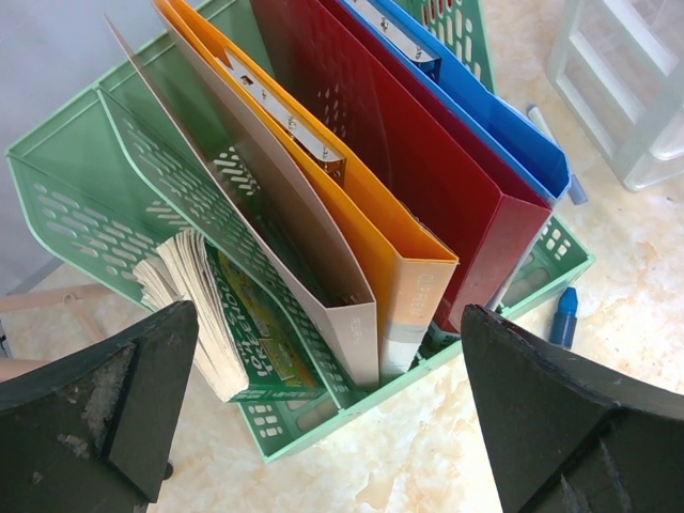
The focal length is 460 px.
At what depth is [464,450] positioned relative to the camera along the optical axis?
44.1 centimetres

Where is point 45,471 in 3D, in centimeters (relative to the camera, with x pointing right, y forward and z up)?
(-4.6, 6.9, -3.3)

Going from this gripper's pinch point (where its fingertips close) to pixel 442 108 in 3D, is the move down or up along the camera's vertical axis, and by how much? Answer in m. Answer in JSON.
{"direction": "up", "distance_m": 0.080}

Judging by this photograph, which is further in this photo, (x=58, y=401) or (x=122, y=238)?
(x=122, y=238)

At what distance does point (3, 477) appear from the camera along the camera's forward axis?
2.38 inches

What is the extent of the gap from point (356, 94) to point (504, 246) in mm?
113

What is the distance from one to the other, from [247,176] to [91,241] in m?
0.163

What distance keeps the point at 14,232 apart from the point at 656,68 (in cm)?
70.6

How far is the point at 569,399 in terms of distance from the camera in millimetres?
84

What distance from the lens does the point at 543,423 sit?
0.307 ft

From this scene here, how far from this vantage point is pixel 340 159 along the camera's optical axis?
209mm

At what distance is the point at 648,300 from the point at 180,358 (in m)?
0.453

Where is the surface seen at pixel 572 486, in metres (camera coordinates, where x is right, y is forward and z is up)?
(0.041, 0.083, -0.041)

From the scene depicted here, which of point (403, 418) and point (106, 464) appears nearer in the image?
point (106, 464)

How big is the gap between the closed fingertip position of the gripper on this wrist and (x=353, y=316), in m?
0.056

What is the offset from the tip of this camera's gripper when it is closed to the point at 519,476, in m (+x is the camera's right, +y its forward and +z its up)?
(0.046, -0.044, -0.030)

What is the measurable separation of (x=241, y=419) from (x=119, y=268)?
23.2 cm

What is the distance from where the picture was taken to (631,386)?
0.085 m

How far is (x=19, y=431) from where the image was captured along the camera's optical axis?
63 millimetres

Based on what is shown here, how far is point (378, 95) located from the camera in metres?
0.225

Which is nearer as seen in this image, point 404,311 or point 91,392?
point 91,392

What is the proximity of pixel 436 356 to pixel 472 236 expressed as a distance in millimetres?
191

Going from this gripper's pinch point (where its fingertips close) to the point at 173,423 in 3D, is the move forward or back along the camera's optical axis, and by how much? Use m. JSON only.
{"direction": "back", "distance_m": 0.022}

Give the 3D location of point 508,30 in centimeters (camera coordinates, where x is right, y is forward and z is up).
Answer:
(19.7, 55.1, 26.8)

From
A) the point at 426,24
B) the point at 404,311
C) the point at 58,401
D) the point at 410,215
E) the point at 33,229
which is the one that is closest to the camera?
the point at 58,401

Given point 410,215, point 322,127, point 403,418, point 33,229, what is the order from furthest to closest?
point 403,418
point 33,229
point 322,127
point 410,215

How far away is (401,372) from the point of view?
1.268ft
